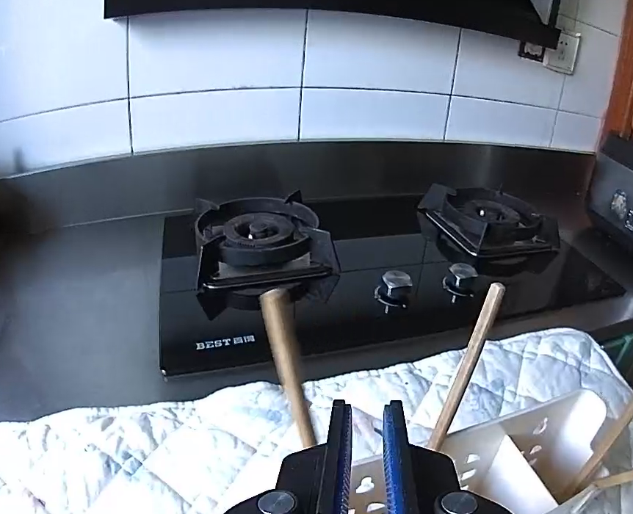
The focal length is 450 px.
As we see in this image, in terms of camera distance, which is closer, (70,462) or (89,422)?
(70,462)

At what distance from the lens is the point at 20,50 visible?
63.8cm

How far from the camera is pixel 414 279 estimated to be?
26.32 inches

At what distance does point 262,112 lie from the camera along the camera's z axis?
0.84 metres

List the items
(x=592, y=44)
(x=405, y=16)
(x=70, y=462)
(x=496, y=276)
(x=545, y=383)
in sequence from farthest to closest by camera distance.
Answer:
(x=592, y=44)
(x=405, y=16)
(x=496, y=276)
(x=545, y=383)
(x=70, y=462)

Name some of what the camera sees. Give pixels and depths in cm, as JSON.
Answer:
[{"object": "white utensil caddy", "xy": [517, 457], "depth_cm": 23.0}, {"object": "quilted white cloth", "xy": [128, 472], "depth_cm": 33.5}]

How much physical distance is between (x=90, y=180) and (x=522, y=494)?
83.3cm

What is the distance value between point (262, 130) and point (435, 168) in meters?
0.38

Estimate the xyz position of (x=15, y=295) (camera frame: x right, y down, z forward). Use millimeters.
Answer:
(-473, 47, 593)

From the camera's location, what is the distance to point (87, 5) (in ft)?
2.11

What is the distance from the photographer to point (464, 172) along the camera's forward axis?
986mm

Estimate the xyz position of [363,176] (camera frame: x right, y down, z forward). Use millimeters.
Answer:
(96, -168, 933)

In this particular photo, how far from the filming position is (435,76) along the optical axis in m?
0.89

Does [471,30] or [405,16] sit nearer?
[405,16]

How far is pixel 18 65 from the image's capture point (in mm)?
651

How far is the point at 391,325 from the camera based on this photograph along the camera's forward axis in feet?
1.87

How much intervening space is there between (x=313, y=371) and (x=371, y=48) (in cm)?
64.5

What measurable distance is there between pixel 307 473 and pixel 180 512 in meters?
0.29
